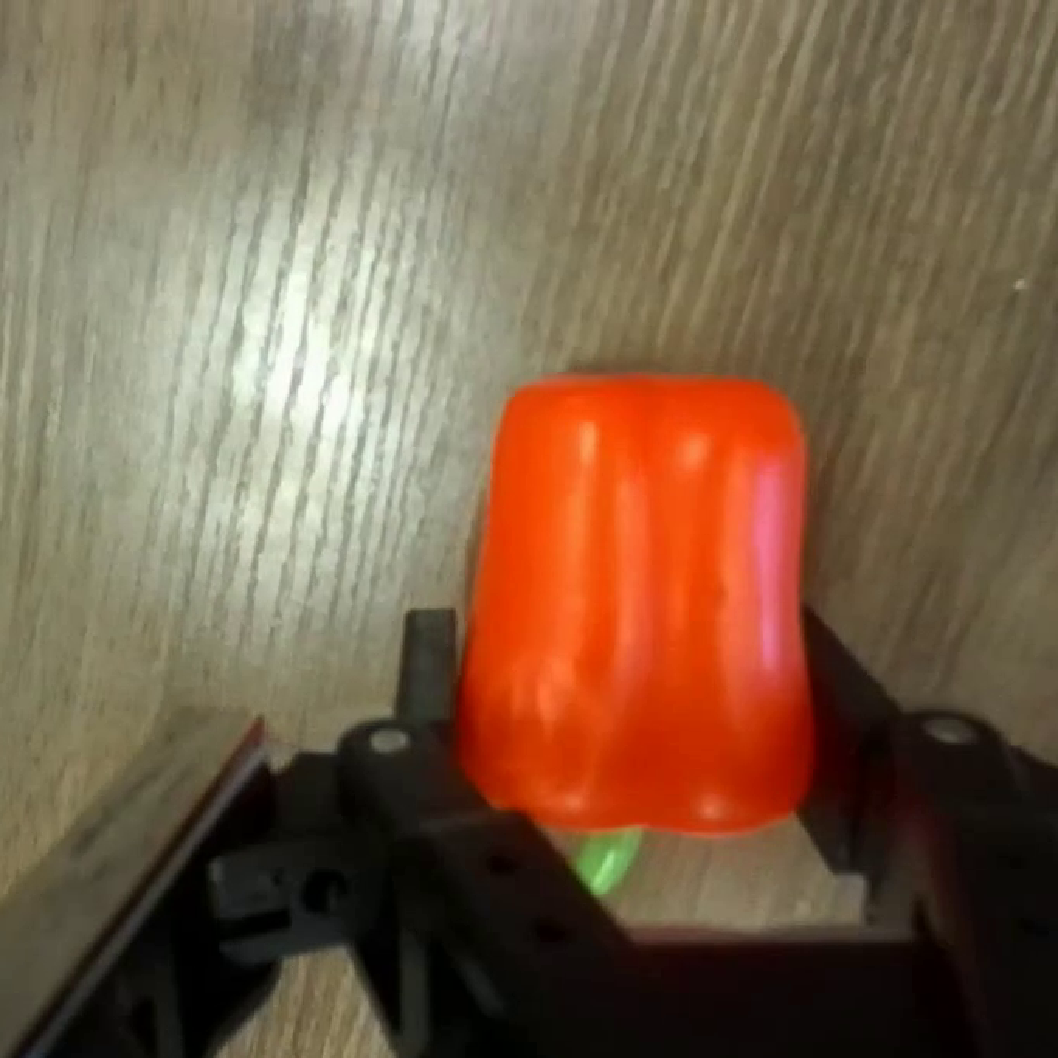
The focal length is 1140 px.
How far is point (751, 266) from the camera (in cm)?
17.1
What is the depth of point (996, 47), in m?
0.16
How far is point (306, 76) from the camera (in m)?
0.18
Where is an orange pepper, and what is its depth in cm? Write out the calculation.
Position in the image: (639, 574)
Edges: (467, 636), (802, 629)
Size in pixels = sqrt((802 - 467)^2 + (636 - 629)^2) = 335 px
True size: about 4.2 cm
Distance = focal length * true size / size in pixels = 1140 * 4.2 / 335 = 14.3 cm
